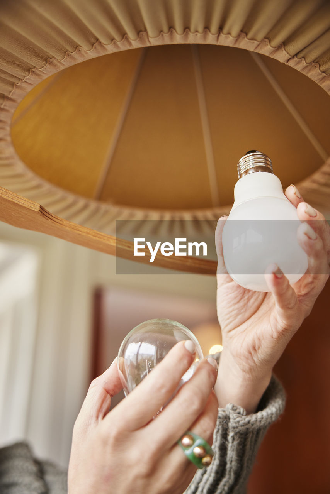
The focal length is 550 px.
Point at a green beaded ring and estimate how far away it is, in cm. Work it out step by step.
Location: (196, 449)
Edges: (183, 435), (210, 464)
Span in pixels = √((210 − 183)² + (464 − 435)²) = 40 px
Real span ≈ 2.1 cm
Distance = focal length × real span / span in pixels = 550 × 2.1 / 40 = 28.9 cm
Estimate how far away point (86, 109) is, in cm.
42.1
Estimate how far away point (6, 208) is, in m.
0.342
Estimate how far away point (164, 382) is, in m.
0.289
